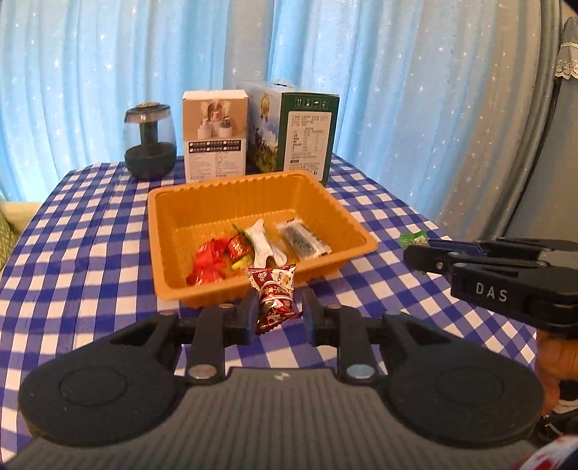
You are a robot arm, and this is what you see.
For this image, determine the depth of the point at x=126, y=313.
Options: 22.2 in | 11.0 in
11.0 in
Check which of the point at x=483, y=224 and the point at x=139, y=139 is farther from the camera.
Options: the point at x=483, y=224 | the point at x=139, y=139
the point at x=483, y=224
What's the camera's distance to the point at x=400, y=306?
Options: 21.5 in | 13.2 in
13.2 in
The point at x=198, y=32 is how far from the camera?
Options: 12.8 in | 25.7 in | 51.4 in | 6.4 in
25.7 in
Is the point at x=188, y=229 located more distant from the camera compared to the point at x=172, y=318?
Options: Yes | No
Yes
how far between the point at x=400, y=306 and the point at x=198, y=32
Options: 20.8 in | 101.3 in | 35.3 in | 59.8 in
35.3 in
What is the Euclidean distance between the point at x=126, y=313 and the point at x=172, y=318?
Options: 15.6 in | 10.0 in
10.0 in
